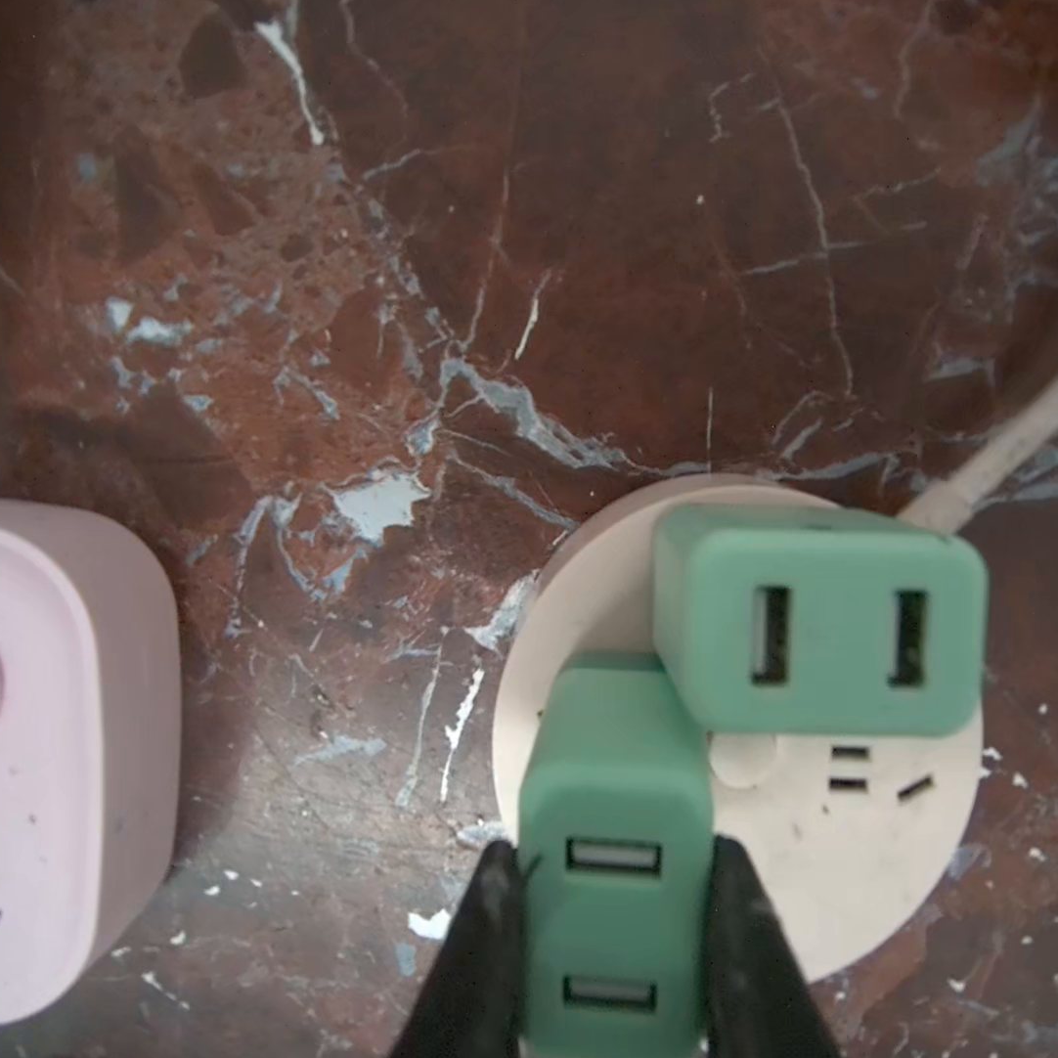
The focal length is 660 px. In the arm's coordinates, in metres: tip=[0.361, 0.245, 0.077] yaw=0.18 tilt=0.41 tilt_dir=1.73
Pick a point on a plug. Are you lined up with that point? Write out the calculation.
Plug: at (618, 792)
Going straight down, the gripper lands at: (595, 871)
Error right in the picture ~ 0.003 m
Error up in the picture ~ 0.016 m
Picture right, in the arm's axes = (cos(yaw), sin(yaw)) = (cos(0.18), sin(0.18)) = (0.984, 0.179)
Picture up, in the arm's axes = (-sin(yaw), cos(yaw)) = (-0.179, 0.984)
Move = error right * picture right + error up * picture up = 0.003 * (0.984, 0.179) + 0.016 * (-0.179, 0.984) = (0.000, 0.016) m
Target = tip + move = (0.361, 0.245) + (0.000, 0.016) = (0.361, 0.261) m
Length of the move = sqrt(0.000**2 + 0.016**2) = 0.016 m
Lined up (within 0.02 m)? 0.016 < 0.02, so yes
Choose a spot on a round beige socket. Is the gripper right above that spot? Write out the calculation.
Round beige socket: at (846, 813)
Going straight down, the gripper lands at: (595, 871)
Error right in the picture ~ 0.052 m
Error up in the picture ~ -0.012 m (measured parallel to the ground, though from here the point appears above the landing spot)
Picture right, in the arm's axes = (cos(yaw), sin(yaw)) = (cos(0.18), sin(0.18)) = (0.984, 0.179)
Picture up, in the arm's axes = (-sin(yaw), cos(yaw)) = (-0.179, 0.984)
Move = error right * picture right + error up * picture up = 0.052 * (0.984, 0.179) + (-0.012) * (-0.179, 0.984) = (0.053, -0.003) m
Target = tip + move = (0.361, 0.245) + (0.053, -0.003) = (0.414, 0.242) m
Length of the move = sqrt(0.053**2 + (-0.003)**2) = 0.053 m
Lined up (within 0.02 m)? 0.053 >= 0.02, so no
